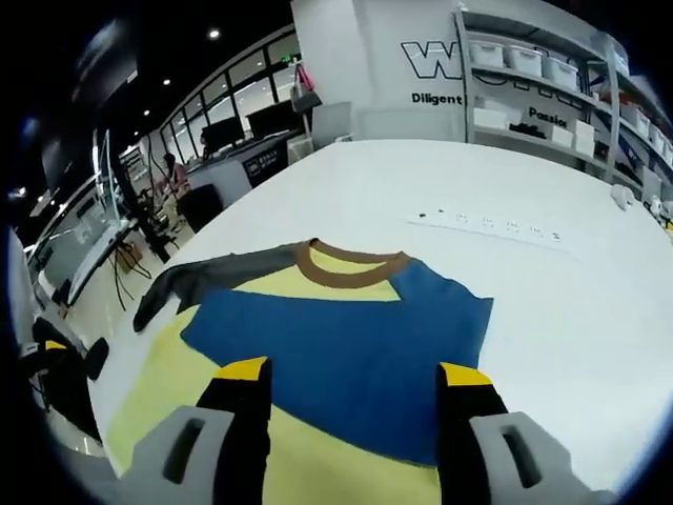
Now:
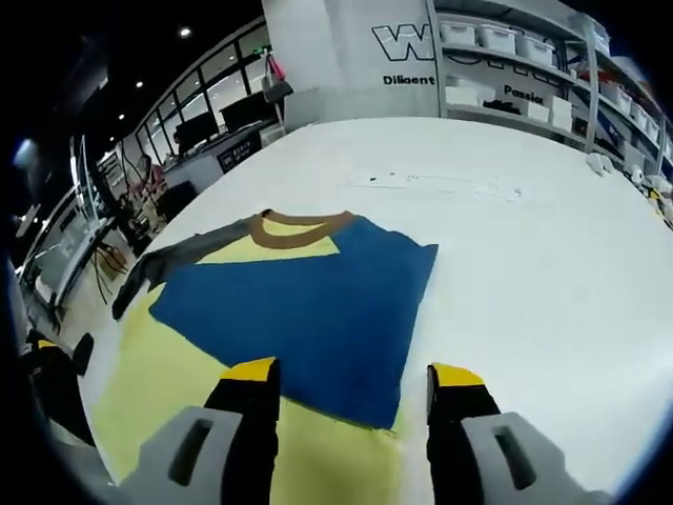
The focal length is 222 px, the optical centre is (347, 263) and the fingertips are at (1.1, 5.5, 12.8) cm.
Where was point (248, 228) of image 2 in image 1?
[294, 257]
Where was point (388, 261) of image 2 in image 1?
[448, 313]
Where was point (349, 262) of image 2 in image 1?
[409, 310]
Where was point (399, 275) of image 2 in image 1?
[458, 328]
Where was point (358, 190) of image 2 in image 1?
[407, 227]
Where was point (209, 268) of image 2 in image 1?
[251, 298]
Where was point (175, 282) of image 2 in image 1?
[210, 306]
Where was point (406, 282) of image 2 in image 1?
[465, 337]
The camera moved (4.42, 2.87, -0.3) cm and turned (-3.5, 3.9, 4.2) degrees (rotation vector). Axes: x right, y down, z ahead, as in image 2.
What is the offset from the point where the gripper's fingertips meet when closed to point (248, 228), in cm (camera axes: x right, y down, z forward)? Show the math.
In image 1: (294, 257)
Lens distortion: too large to triangulate
Depth ≈ 28.0 cm
Right of the camera ≈ -13.6 cm
Down from the camera ≈ -4.7 cm
From the fingertips = (right, down, depth) - fingertips = (-13.6, -4.7, 28.0) - (1.1, 5.5, 12.8) = (-14.7, -10.2, 15.2) cm
Between the fingers? no
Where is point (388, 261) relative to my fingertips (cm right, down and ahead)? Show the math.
In image 1: (448, 313)
Lens distortion: too large to triangulate
Depth ≈ 19.2 cm
Right of the camera = (x - centre x) · depth / focal length = (388 - 347) · 19.2 / 222 = 3.5 cm
Down from the camera = (y - centre y) · depth / focal length = (261 - 263) · 19.2 / 222 = -0.2 cm
From the fingertips = (right, down, depth) - fingertips = (3.5, -0.2, 19.2) - (1.1, 5.5, 12.8) = (2.4, -5.7, 6.4) cm
Between the fingers? no
